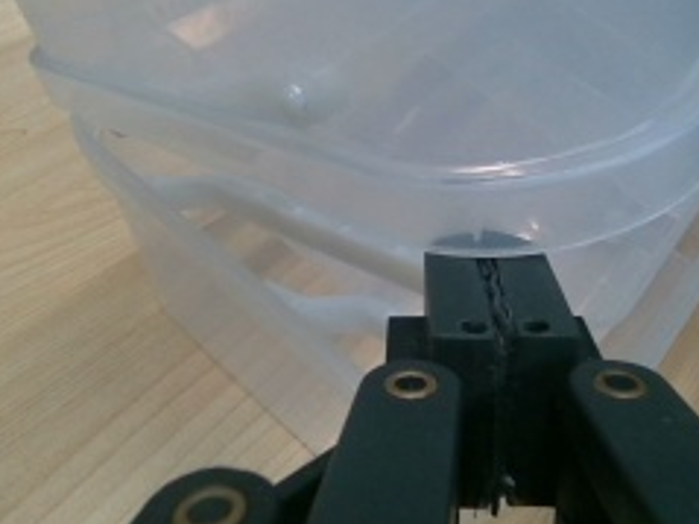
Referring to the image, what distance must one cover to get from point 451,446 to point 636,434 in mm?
19

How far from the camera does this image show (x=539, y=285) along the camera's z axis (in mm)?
91

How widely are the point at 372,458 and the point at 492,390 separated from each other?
0.025 m

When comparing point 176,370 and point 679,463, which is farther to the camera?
point 176,370

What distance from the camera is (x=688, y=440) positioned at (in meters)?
0.060

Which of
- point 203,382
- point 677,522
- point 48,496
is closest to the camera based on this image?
point 677,522

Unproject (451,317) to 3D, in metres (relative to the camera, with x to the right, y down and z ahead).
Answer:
(0.014, 0.007, 0.085)

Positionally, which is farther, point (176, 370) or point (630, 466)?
point (176, 370)

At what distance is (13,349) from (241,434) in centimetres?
9.7

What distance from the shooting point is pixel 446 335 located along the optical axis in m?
0.081

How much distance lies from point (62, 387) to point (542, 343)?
22.3 cm

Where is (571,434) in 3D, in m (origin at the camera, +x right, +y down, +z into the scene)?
(0.026, 0.020, 0.071)

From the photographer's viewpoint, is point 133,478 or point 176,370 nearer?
point 133,478

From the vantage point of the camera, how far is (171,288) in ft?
0.853

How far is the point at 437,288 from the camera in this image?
0.093 metres

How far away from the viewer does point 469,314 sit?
8.5cm

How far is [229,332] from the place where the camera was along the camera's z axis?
0.802ft

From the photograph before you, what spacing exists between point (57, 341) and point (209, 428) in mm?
73

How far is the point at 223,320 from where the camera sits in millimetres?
244

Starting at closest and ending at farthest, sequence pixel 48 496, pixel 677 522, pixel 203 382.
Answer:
pixel 677 522 → pixel 48 496 → pixel 203 382

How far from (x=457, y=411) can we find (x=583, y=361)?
2.2 centimetres

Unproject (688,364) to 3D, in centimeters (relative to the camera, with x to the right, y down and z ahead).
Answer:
(15.5, 4.7, 27.7)

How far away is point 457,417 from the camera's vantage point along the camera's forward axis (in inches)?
2.67
